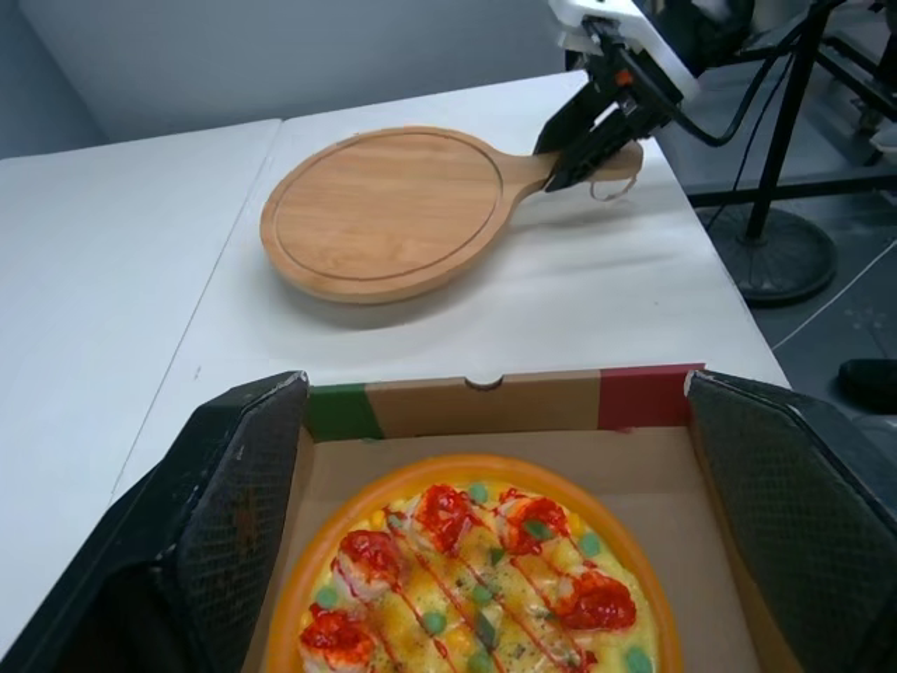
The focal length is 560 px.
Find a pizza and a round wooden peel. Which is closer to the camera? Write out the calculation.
Pizza: at (463, 578), depth ≈ 24.1 cm
Round wooden peel: at (390, 211), depth ≈ 41.8 cm
Depths: 24.1 < 41.8
Closer to the camera: pizza
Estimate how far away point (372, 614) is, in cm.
23.5
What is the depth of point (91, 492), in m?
0.329
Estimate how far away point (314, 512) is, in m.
0.299
